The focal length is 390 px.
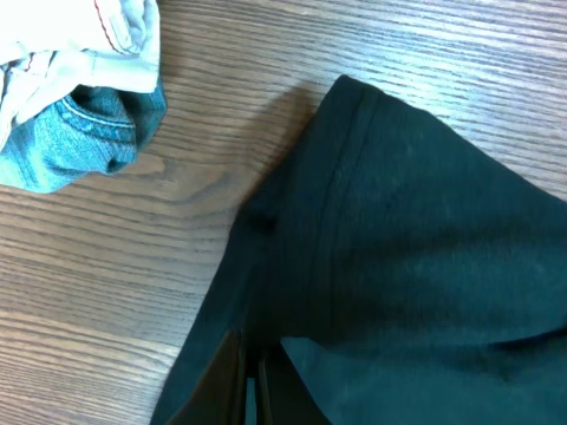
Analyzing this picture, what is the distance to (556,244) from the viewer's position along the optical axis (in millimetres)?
221

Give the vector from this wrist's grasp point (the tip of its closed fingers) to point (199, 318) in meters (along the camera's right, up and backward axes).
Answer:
(-0.046, -0.034, -0.148)

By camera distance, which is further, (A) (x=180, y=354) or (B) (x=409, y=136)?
(A) (x=180, y=354)

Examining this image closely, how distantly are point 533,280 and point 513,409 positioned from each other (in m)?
0.084

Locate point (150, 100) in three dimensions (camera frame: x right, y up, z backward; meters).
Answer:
(-0.073, 0.061, -0.204)

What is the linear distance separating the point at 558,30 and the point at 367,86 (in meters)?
0.098

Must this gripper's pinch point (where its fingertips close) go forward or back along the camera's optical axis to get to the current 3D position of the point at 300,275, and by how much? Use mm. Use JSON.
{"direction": "forward", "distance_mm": 134}

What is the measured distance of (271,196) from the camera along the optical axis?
0.224 metres

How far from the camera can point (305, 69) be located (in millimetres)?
209

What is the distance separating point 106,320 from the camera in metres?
0.244

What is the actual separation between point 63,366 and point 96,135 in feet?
0.594

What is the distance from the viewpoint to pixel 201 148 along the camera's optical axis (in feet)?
0.717

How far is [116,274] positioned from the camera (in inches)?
9.32

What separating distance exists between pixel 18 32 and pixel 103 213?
0.395 feet

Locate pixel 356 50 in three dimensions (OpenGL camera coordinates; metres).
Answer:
(0.038, 0.086, -0.207)

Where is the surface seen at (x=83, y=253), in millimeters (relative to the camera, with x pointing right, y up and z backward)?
(-127, -26, -234)

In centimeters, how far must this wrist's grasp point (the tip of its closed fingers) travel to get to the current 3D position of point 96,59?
12.7

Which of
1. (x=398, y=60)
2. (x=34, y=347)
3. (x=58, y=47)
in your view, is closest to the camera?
(x=58, y=47)

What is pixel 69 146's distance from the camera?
165mm

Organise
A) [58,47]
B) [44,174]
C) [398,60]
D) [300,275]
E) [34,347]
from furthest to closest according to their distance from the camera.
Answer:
[34,347] > [300,275] > [398,60] > [44,174] > [58,47]

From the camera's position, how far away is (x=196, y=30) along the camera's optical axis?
0.669ft

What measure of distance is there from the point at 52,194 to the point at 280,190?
0.459ft

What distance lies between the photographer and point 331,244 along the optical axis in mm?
224

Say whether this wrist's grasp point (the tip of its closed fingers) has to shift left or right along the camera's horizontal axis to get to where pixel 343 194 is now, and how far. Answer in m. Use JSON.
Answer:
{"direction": "right", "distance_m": 0.041}

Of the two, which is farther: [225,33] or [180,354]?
[180,354]

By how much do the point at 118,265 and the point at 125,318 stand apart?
0.037 m

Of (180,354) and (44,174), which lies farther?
(180,354)
